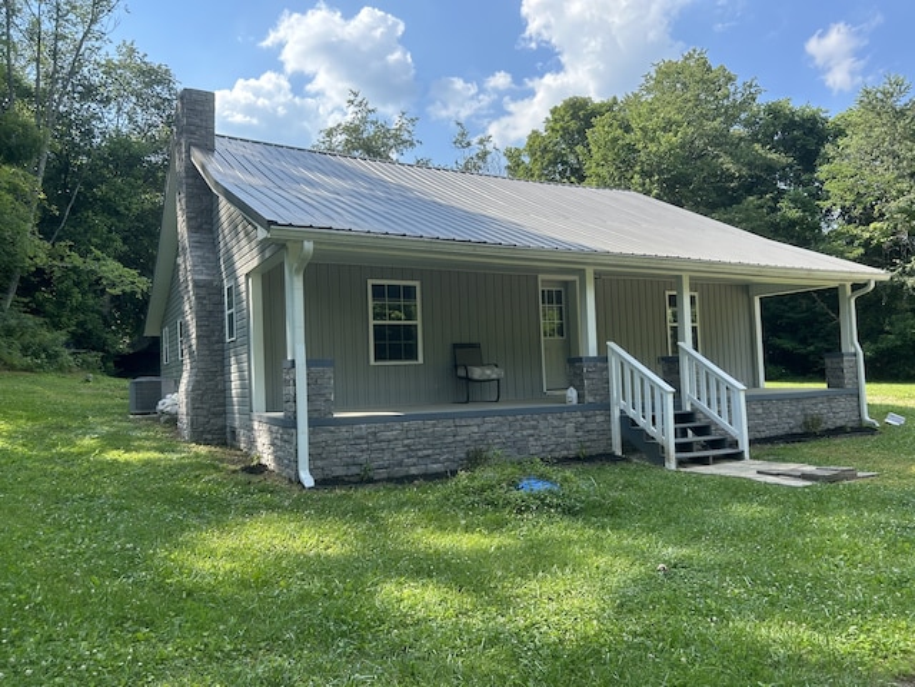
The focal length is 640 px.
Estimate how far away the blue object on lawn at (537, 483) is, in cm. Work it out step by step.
Endpoints: (516, 486), (557, 486)
Real size: about 35.8 cm
Apparent size = 557 - 516 = 41 px
Distance = focal length * real size / apparent size = 640 * 35.8 / 41 = 558.8 cm
